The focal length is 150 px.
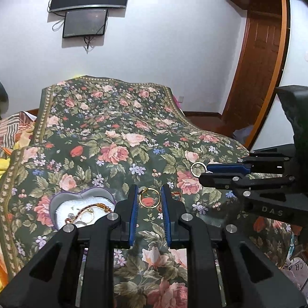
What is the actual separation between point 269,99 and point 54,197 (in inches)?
57.14

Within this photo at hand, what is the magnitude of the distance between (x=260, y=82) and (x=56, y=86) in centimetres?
213.7

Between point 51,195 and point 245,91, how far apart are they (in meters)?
2.27

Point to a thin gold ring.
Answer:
[149, 198]

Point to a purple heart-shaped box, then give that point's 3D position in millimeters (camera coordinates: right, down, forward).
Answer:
(60, 197), at (-139, 65, 178)

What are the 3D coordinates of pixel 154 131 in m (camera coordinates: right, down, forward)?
(0.001, -0.067, 0.436)

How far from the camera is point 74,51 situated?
0.97 metres

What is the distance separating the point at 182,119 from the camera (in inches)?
29.91

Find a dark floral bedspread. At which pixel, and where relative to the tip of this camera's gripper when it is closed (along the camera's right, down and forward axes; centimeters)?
(107, 133), offset (-10.6, -8.3, 20.0)

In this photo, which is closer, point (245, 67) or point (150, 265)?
point (150, 265)

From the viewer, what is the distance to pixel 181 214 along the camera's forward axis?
0.265ft

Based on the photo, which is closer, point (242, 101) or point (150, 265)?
point (150, 265)

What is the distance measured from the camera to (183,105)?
192.3 cm

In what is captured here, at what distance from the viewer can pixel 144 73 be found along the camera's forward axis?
4.682 ft

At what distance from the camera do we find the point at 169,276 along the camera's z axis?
142 millimetres

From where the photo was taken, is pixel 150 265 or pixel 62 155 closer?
pixel 150 265

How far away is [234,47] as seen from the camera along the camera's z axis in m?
1.51

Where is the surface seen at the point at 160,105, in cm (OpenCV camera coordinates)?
(3.7, -27.0, 78.1)

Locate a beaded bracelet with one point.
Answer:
[100,206]

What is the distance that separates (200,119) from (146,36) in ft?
4.58

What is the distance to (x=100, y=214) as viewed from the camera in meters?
0.18
